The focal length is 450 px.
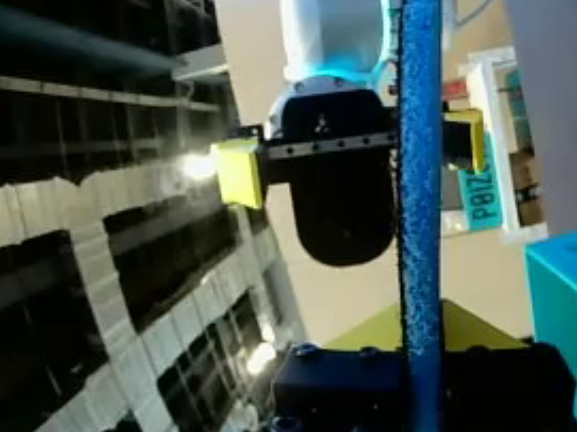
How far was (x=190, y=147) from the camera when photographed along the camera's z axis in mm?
6518

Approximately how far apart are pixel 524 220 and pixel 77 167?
4327 mm

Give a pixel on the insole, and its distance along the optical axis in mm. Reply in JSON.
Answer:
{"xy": [422, 143], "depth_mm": 76}

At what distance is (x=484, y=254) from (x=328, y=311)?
0.995 meters

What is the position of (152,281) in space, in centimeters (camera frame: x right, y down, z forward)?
(-175.1, 86.4, 551.0)

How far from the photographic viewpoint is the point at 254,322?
748.4 cm

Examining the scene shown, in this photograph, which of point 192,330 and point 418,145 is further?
point 192,330

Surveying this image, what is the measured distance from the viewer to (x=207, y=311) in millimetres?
6323

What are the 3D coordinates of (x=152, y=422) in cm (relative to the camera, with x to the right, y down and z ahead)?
(-176.3, 245.0, 482.3)

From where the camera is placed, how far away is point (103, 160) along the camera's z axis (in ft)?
15.933

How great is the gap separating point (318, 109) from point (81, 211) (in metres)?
4.805

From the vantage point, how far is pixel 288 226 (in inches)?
102.88

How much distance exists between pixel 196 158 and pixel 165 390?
3321 millimetres

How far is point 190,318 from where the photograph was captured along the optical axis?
5.950 m

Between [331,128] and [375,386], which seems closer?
[375,386]

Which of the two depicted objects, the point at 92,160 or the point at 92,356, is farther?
the point at 92,160

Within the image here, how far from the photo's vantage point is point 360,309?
2679 millimetres

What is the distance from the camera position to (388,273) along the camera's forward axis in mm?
2570
